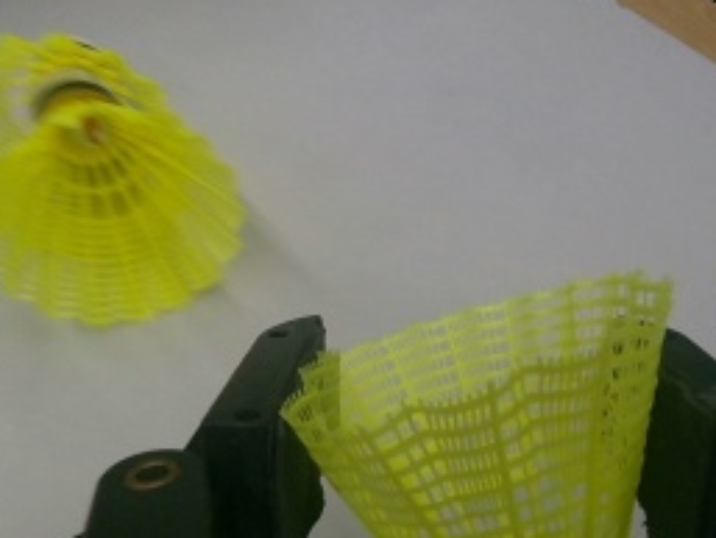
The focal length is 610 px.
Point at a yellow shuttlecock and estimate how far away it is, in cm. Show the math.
Position in the image: (93, 188)
Endpoints: (19, 39), (154, 311)
Size in the image = sqrt((154 - 19)^2 + (311 - 39)^2) = 304 px
True size ≈ 8.0 cm
Depth = focal length * true size / size in the image = 610 * 8.0 / 304 = 16.1 cm
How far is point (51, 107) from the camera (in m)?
0.16
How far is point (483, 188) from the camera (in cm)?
22.6
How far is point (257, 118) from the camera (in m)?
0.23
